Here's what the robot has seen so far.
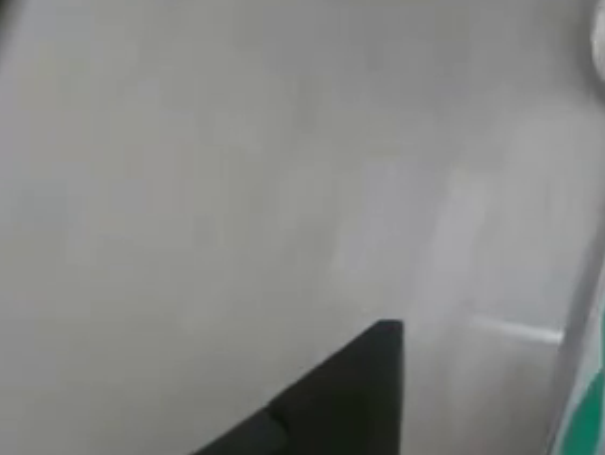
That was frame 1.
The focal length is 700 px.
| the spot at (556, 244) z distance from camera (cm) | 14.4 |
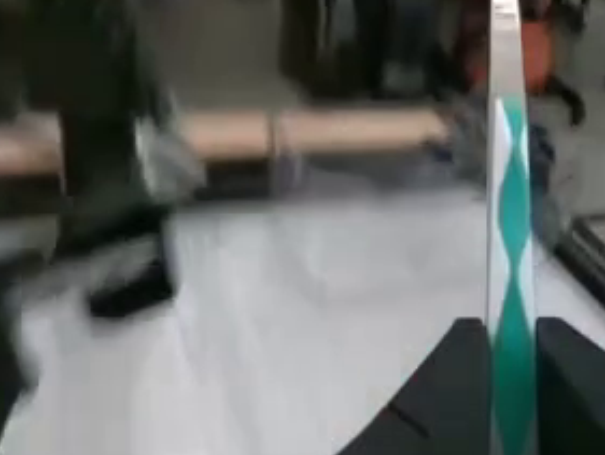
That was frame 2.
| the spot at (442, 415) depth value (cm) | 7.1 |
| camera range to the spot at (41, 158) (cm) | 62.5 |
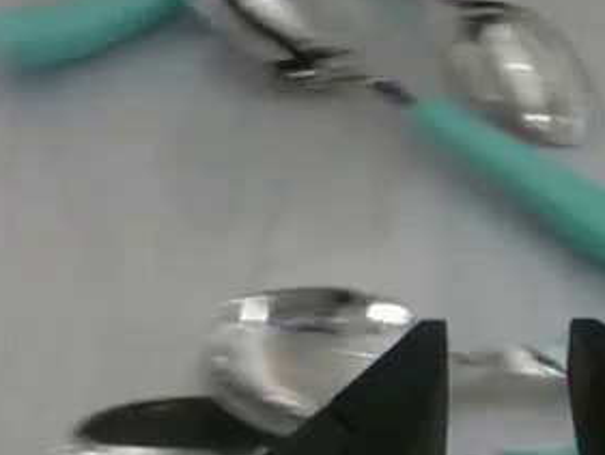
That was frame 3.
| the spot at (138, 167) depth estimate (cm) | 20.3 |
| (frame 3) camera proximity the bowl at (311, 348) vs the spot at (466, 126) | bowl at (311, 348) |
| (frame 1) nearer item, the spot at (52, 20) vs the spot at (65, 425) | spot at (65, 425) |
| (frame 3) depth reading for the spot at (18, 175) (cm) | 20.0 |
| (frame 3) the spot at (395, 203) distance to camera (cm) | 19.6 |
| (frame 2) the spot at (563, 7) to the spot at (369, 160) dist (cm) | 387.9 |
